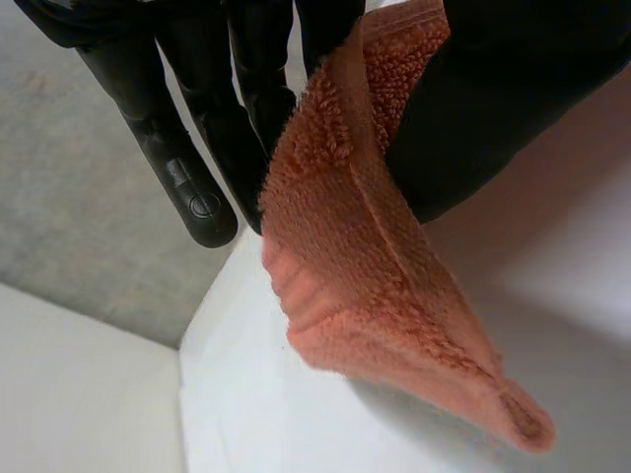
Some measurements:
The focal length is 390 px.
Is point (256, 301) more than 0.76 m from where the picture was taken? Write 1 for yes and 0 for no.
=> 0
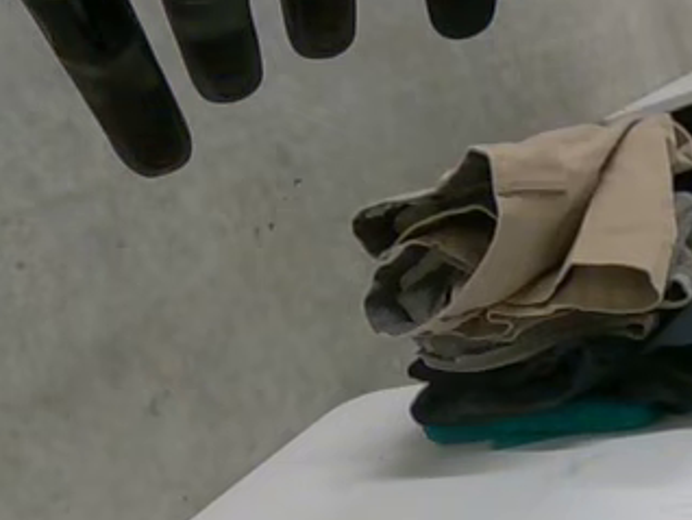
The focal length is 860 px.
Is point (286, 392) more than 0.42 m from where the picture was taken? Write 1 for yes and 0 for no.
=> 1
